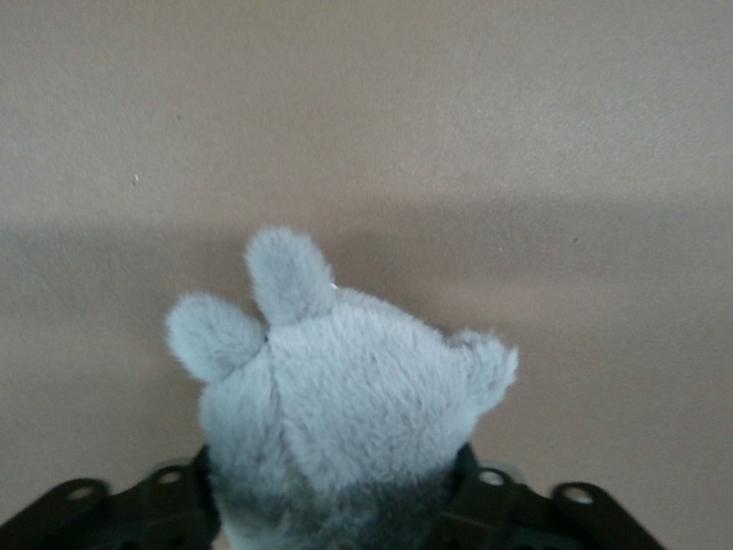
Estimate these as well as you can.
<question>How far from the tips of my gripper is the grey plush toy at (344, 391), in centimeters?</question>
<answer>5.8 cm</answer>
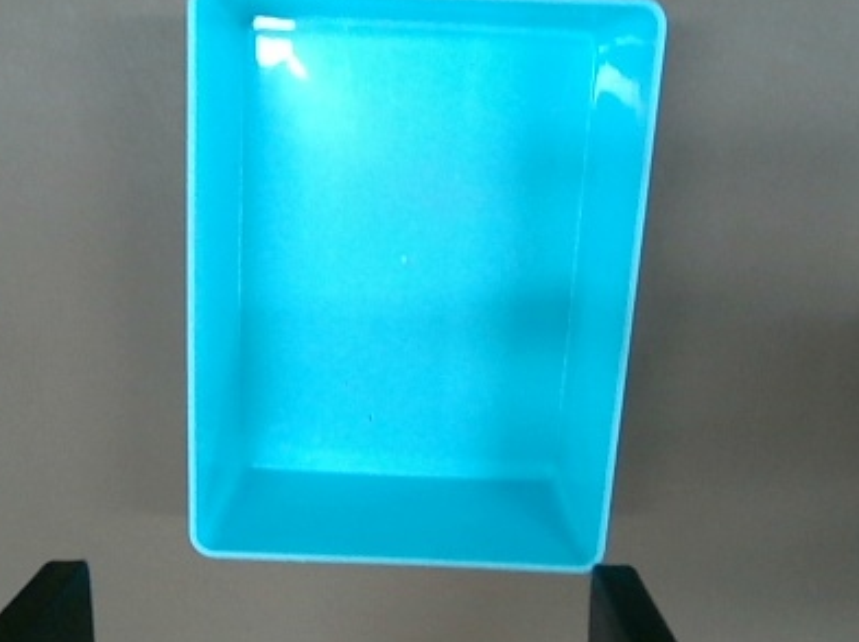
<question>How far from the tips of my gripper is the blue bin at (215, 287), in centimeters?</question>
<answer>35.5 cm</answer>
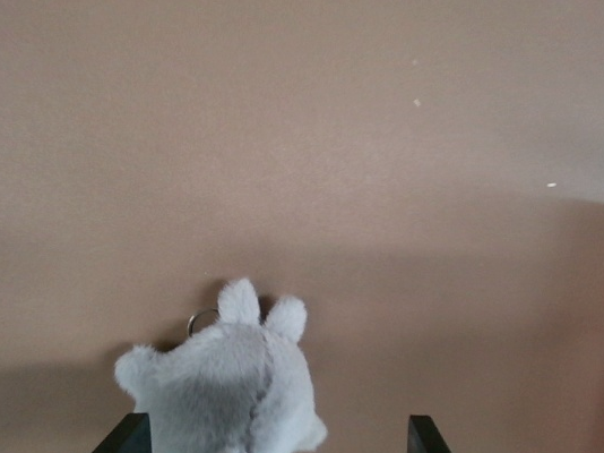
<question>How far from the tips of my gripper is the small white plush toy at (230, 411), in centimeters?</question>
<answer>4.1 cm</answer>
